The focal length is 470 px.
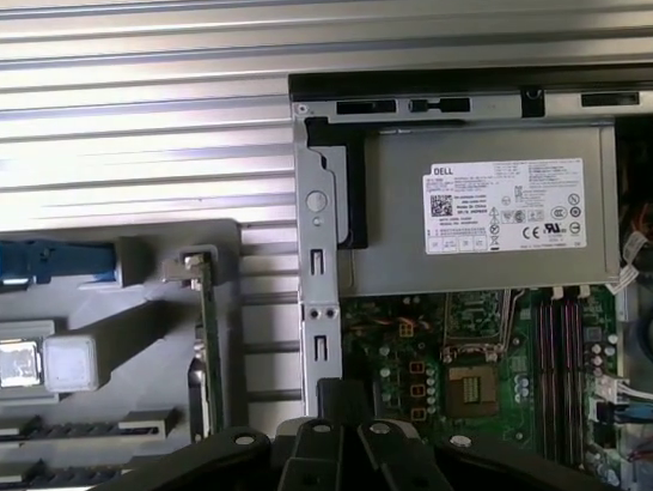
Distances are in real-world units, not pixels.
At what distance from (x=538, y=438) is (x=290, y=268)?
0.773 feet

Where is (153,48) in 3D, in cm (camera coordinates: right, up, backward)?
(-13.8, 15.7, -36.9)

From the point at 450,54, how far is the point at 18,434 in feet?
1.449

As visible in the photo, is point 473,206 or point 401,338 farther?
point 401,338

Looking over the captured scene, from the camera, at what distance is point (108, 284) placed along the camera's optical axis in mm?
330

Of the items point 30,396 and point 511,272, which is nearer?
point 511,272

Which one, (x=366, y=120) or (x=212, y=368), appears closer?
(x=366, y=120)

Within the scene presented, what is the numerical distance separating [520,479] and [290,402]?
0.997ft

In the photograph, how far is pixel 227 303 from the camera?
1.228 ft

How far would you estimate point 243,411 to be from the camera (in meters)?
0.375

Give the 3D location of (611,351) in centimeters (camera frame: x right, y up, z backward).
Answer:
(21.9, -8.1, -36.9)

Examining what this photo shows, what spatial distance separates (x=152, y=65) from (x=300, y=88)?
0.218 m

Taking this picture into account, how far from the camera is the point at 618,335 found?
386 millimetres

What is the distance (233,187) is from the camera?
37.4 cm

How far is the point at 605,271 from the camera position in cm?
23.0

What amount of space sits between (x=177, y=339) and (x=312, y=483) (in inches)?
11.96

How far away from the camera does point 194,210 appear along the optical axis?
37.3 centimetres

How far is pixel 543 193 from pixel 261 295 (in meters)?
0.225

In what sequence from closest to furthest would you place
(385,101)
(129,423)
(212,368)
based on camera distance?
(385,101), (212,368), (129,423)

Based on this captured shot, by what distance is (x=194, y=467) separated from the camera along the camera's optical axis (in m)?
0.094

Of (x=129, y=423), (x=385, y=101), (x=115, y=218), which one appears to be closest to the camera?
(x=385, y=101)

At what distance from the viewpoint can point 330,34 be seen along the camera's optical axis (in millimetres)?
374

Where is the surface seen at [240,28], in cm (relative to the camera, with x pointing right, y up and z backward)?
(-6.8, 17.2, -37.1)
